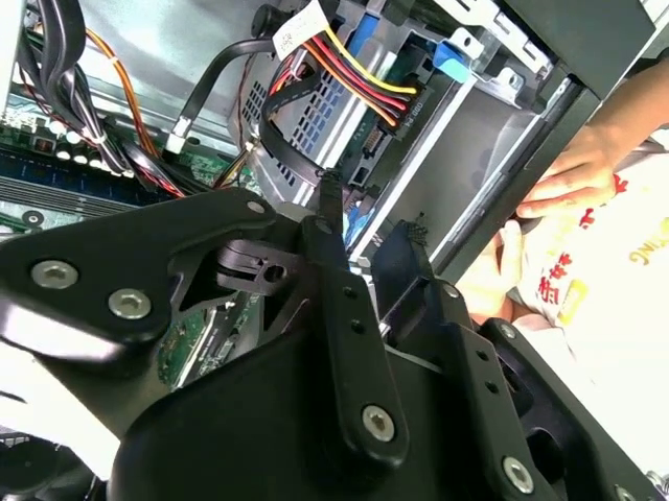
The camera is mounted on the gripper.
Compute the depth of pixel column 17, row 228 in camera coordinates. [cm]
27.5
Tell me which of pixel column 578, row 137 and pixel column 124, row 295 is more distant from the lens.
pixel column 578, row 137
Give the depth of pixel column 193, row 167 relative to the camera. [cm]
30.0
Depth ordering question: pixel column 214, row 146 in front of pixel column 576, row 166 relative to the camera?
Yep
